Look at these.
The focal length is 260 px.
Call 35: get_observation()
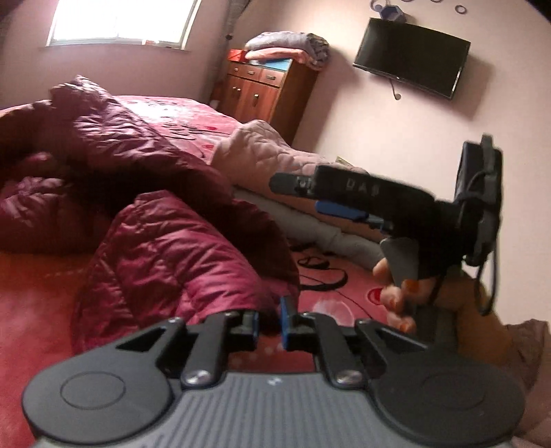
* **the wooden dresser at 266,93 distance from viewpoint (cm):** 160.9
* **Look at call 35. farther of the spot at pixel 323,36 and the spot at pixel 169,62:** spot at pixel 169,62
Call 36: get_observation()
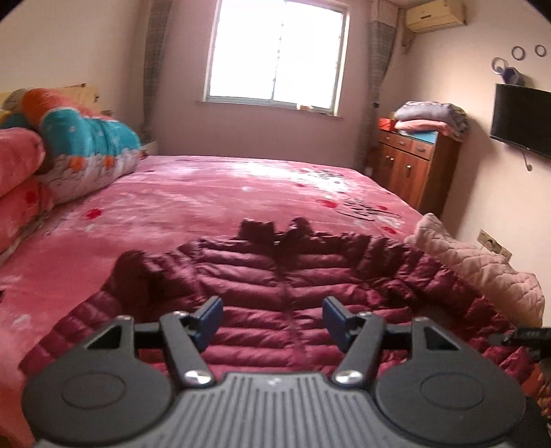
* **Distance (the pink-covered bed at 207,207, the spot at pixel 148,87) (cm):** 216.0
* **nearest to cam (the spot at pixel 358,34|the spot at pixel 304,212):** spot at pixel 304,212
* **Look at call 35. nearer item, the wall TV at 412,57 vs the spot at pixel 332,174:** spot at pixel 332,174
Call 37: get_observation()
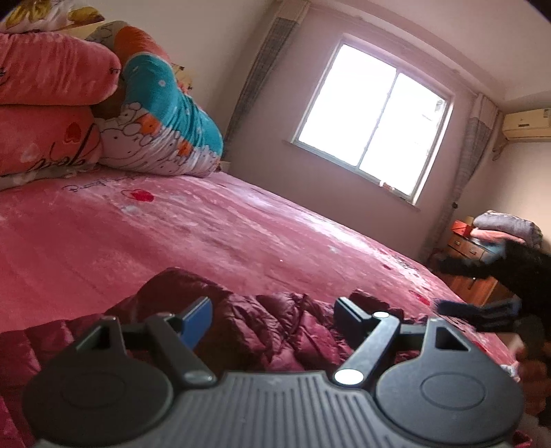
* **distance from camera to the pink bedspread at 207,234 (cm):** 51.7
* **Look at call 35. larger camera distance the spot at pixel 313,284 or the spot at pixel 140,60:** spot at pixel 140,60
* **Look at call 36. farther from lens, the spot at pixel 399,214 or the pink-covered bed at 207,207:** spot at pixel 399,214
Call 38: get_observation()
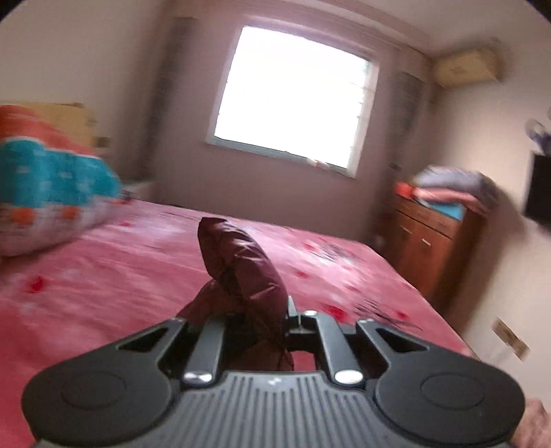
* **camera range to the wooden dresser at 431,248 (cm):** 156.3
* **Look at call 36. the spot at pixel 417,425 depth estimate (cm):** 3.9
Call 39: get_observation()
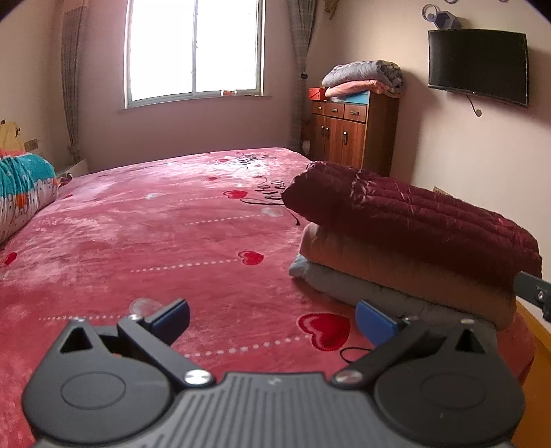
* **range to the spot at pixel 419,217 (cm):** 33.3
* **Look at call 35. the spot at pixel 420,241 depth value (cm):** 18.7
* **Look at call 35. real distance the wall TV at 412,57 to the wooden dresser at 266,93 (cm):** 102.1
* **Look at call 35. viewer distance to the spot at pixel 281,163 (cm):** 38.6
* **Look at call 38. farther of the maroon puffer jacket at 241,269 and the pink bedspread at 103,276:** pink bedspread
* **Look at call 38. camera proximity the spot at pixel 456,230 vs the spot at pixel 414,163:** spot at pixel 456,230
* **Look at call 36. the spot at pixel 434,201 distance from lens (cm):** 169.4
